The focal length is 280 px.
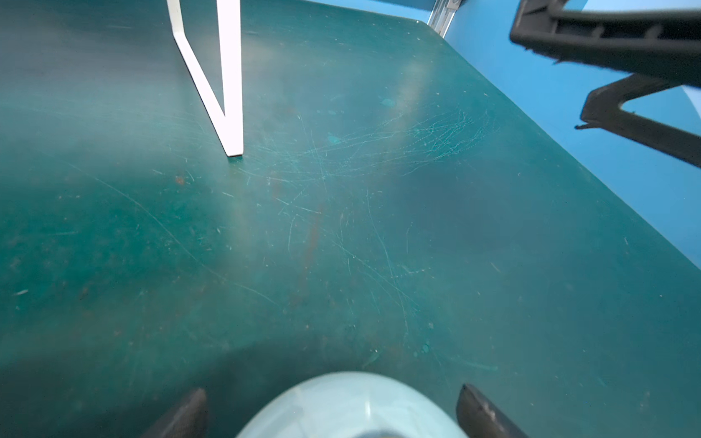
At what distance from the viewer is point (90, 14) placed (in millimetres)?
283

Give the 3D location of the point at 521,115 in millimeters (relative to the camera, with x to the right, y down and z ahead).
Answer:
(250, -141, 436)

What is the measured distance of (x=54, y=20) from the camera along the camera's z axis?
261mm

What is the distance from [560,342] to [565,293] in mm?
46

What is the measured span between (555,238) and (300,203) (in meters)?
0.24

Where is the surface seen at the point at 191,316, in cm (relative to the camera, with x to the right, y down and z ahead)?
(-8.5, 4.8, 14.2)

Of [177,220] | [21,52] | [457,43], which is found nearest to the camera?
[177,220]

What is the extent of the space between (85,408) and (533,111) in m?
0.60

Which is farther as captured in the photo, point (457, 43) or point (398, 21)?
point (457, 43)

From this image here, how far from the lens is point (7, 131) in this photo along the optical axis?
175 millimetres

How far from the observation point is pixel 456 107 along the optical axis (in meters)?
0.39

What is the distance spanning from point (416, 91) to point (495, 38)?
269mm

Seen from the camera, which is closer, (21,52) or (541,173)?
(21,52)

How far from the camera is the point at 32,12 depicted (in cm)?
25.9

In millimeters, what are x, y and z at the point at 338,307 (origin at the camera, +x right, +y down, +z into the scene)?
(-8, 51, 169)

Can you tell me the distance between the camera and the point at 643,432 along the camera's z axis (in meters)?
0.18

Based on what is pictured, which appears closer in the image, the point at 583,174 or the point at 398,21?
the point at 583,174

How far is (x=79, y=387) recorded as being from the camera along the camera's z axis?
0.11 metres

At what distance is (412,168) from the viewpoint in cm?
27.8

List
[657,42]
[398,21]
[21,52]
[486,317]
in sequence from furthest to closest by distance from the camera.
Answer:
[398,21], [21,52], [486,317], [657,42]

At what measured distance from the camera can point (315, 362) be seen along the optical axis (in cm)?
14.6

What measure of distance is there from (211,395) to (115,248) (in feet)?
0.32

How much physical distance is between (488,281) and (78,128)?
1.050 feet
